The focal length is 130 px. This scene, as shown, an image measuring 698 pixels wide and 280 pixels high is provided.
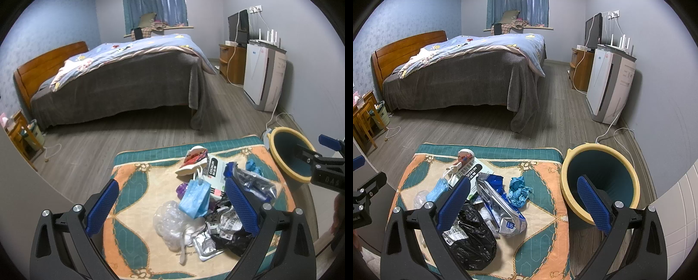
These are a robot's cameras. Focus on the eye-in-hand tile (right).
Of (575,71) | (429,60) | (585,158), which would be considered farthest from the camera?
(575,71)

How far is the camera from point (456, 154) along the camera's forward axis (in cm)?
37.9

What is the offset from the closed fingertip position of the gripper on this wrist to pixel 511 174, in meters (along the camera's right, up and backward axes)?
(-0.034, -0.054, -0.215)

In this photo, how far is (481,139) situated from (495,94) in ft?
0.925

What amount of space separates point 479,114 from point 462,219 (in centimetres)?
89.7

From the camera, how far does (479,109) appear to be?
1031mm

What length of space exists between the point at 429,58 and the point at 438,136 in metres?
0.657

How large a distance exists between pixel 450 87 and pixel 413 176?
0.689m

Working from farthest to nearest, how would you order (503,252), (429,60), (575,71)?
(575,71) > (429,60) > (503,252)

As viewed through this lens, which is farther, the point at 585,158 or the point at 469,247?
the point at 585,158

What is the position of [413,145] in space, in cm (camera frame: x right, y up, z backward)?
(-81.1, -3.1, -72.7)

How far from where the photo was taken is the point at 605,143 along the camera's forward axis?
770 millimetres

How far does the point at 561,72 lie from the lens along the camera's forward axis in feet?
6.604

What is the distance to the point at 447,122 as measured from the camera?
90.7cm

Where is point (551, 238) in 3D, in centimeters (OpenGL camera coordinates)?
(5.8, -20.4, -21.8)

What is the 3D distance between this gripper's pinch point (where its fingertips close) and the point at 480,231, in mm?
153

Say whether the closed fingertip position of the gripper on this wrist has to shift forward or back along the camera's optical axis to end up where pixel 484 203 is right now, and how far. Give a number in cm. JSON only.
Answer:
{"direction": "forward", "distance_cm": 11.7}

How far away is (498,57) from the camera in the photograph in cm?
61.9

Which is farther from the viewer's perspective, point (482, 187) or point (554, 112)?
point (554, 112)

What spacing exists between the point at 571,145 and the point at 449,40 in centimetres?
257.0

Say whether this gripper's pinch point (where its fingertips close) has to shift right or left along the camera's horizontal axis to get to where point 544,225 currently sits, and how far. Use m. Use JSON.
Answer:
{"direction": "right", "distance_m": 0.044}

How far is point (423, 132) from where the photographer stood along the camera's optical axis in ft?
2.722

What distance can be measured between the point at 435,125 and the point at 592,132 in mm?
1196

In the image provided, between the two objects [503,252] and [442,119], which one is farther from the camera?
[442,119]

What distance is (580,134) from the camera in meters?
0.835

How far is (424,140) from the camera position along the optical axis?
760 millimetres

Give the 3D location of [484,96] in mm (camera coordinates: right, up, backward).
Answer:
(-244, 275, -766)
